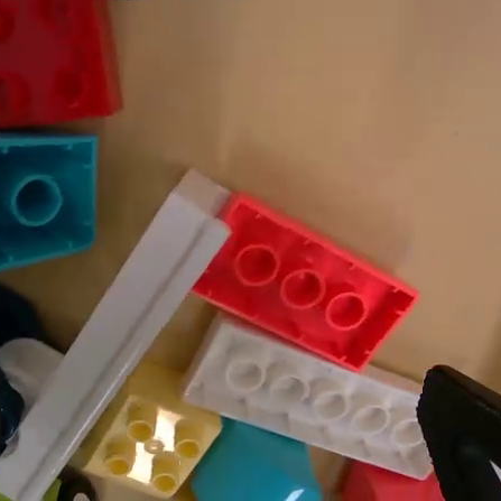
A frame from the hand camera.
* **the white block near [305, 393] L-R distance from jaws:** Right 3.1 centimeters.
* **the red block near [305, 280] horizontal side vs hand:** Right.
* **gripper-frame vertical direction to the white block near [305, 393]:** Down.
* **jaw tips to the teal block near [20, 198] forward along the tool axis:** 3.5 centimeters.
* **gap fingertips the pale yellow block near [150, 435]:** 5.3 centimeters.
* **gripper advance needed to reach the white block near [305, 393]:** 3.4 centimeters.
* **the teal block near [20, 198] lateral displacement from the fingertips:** Left 4.9 centimeters.
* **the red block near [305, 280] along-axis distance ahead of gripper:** 4.2 centimeters.
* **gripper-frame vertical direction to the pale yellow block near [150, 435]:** Down.
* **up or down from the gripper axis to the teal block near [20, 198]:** Up.
